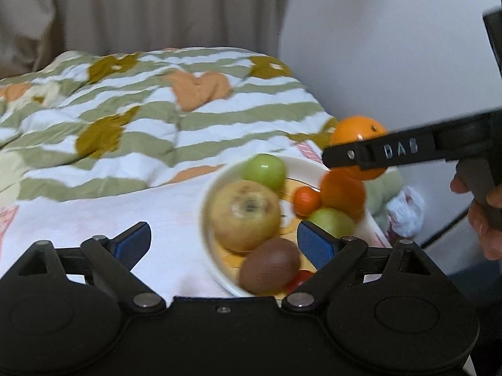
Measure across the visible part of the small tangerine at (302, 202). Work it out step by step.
Real span ≈ 3.5 cm
Opposite edges: (293, 211), (316, 191)
Span in pixels = √((316 - 293)² + (211 - 191)²) = 30 px
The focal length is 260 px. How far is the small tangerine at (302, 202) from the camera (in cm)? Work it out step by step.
Depth = focal length × real span / span in pixels = 260 × 3.5 / 30 = 30.3 cm
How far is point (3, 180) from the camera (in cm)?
49.6
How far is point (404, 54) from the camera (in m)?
0.585
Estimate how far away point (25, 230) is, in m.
0.251
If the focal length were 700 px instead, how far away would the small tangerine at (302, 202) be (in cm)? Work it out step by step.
Depth = focal length × real span / span in pixels = 700 × 3.5 / 30 = 81.7 cm
